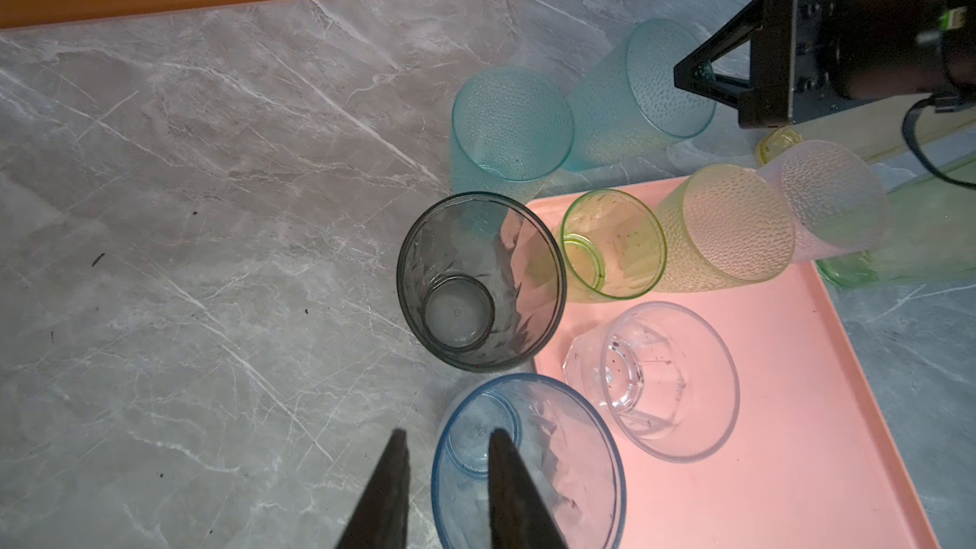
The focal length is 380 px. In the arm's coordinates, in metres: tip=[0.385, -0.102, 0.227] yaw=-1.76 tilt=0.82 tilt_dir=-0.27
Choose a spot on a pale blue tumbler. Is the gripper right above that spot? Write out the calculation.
Pale blue tumbler: at (510, 141)
Spot straight below the gripper: (428, 404)
Error right in the image ≈ 0.045 m
Error up in the image ≈ 0.147 m
Image right, in the arm's axes = (cos(yaw), sin(yaw)) = (cos(-1.76), sin(-1.76)) = (-0.188, -0.982)
Image up, in the arm's axes = (-sin(yaw), cos(yaw)) = (0.982, -0.188)
Move = error right × image right + error up × image up = 0.045 × (-0.188, -0.982) + 0.147 × (0.982, -0.188) = (0.136, -0.072) m
Target = tip + move = (0.385, -0.102) + (0.136, -0.072) = (0.521, -0.174) m
Distance to move = √(0.136² + (-0.072)²) = 0.154 m
Lined up (within 0.02 m)? 0.154 ≥ 0.02, so no
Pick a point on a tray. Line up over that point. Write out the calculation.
Tray: at (800, 504)
Spot straight below the gripper: (428, 404)
Error right in the image ≈ 0.286 m
Error up in the image ≈ -0.067 m
Image right, in the arm's axes = (cos(yaw), sin(yaw)) = (cos(-1.76), sin(-1.76)) = (-0.188, -0.982)
Image up, in the arm's axes = (-sin(yaw), cos(yaw)) = (0.982, -0.188)
Move = error right × image right + error up × image up = 0.286 × (-0.188, -0.982) + (-0.067) × (0.982, -0.188) = (-0.120, -0.268) m
Target = tip + move = (0.385, -0.102) + (-0.120, -0.268) = (0.265, -0.370) m
Distance to move = √((-0.120)² + (-0.268)²) = 0.294 m
Lined up before the move (within 0.02 m)? 0.294 ≥ 0.02, so no
